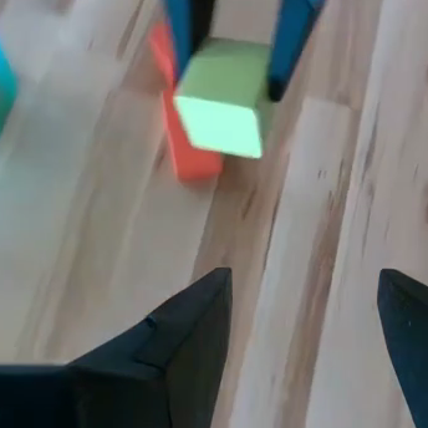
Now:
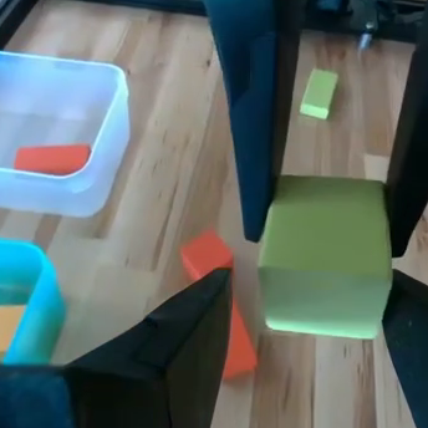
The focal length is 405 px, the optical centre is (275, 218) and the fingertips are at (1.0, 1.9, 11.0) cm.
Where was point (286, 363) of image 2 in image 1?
[254, 178]
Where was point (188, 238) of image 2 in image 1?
[163, 27]
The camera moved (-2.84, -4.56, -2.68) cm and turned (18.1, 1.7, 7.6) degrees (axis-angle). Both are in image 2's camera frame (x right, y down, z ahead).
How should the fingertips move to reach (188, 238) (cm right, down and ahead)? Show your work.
Match in image 1: (163, 27)
Lens distortion: small
Corrected for the turn = (163, 27) rotated by (-18.1, -1.7, -7.6) degrees = (145, 181)
Disparity in y = 181 − 238 = -57 px
Pixels from centre = 181 − 218 = -37 px
Depth = (focal length × move down − pixels from centre × move ahead) / disparity = (405 × (-4.56) − (-37) × (-2.68)) / (-57) = (-1846.8 − 99.16) / (-57) = -1945.96 / (-57) = 34.1 cm
Right of the camera = (x − centre x) × depth / focal length = (188 − 275) × 34.1 / 405 = -7.3 cm
Down from the camera = (y − centre y) × depth / focal length = (238 − 218) × 34.1 / 405 = 1.7 cm
Offset = (right, down, depth) − fingertips = (-7.3, 1.7, 34.1) − (1.0, 1.9, 11.0) = (-8.3, -0.2, 23.1) cm
Between the fingers? no
